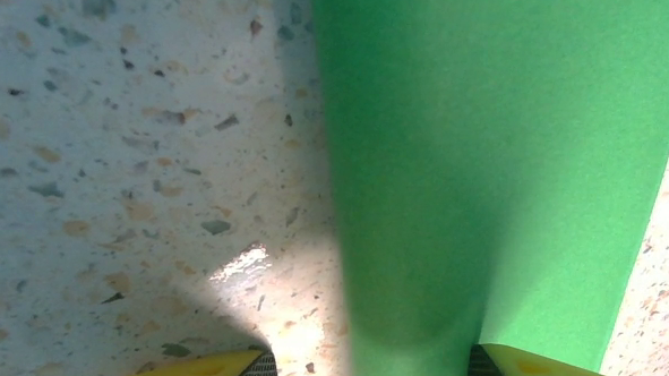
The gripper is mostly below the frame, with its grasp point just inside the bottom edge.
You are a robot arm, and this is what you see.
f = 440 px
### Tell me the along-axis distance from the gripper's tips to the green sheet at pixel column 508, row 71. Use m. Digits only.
0.010

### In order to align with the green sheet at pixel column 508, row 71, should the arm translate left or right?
right

